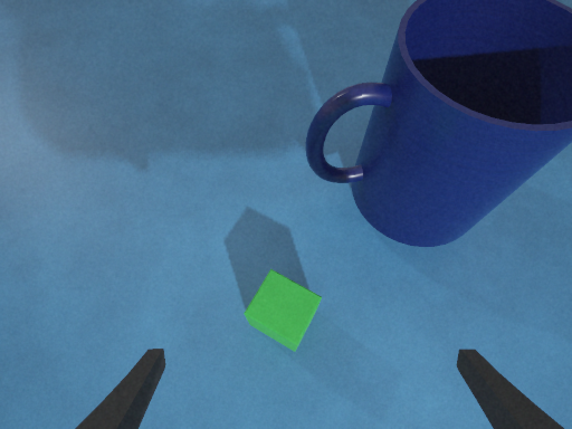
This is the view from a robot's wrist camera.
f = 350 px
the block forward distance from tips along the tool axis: 5.2 centimeters.
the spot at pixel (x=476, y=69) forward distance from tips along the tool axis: 11.8 centimeters.
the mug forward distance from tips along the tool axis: 4.8 centimeters.
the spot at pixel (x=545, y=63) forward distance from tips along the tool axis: 9.0 centimeters.
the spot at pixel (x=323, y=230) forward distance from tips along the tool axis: 11.9 centimeters.
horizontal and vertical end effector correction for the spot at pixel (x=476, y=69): 10.1 centimeters to the right, then 10.1 centimeters up.
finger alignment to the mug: 5.6 centimeters to the right, then 6.7 centimeters up.
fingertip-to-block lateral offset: 1.0 centimeters to the left.
